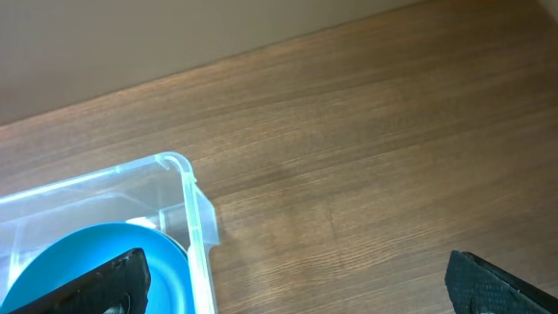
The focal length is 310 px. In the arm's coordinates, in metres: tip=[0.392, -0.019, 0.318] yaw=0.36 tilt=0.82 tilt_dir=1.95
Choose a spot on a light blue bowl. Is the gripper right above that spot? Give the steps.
Light blue bowl: pixel (103, 241)
Going straight down, the gripper lands at: (310, 277)
Error right in the image ≈ -0.246 m
Error up in the image ≈ 0.036 m
Image right, in the arm's axes = (cos(yaw), sin(yaw)) = (cos(0.36), sin(0.36)) = (0.936, 0.352)
Image up, in the arm's axes = (-sin(yaw), cos(yaw)) = (-0.352, 0.936)
Move = error right × image right + error up × image up = -0.246 × (0.936, 0.352) + 0.036 × (-0.352, 0.936) = (-0.243, -0.053) m
Goal = tip + move = (0.392, -0.019) + (-0.243, -0.053) = (0.149, -0.072) m
Distance to move = √((-0.243)² + (-0.053)²) = 0.249 m
Lined up (within 0.02 m)? 0.249 ≥ 0.02, so no
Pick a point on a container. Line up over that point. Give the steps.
Container: pixel (141, 193)
Going straight down, the gripper lands at: (310, 277)
Error right in the image ≈ -0.200 m
Error up in the image ≈ 0.089 m
Image right, in the arm's axes = (cos(yaw), sin(yaw)) = (cos(0.36), sin(0.36)) = (0.936, 0.352)
Image up, in the arm's axes = (-sin(yaw), cos(yaw)) = (-0.352, 0.936)
Move = error right × image right + error up × image up = -0.200 × (0.936, 0.352) + 0.089 × (-0.352, 0.936) = (-0.219, 0.013) m
Goal = tip + move = (0.392, -0.019) + (-0.219, 0.013) = (0.173, -0.006) m
Distance to move = √((-0.219)² + 0.013²) = 0.219 m
Lined up before moving (within 0.02 m)? 0.219 ≥ 0.02, so no
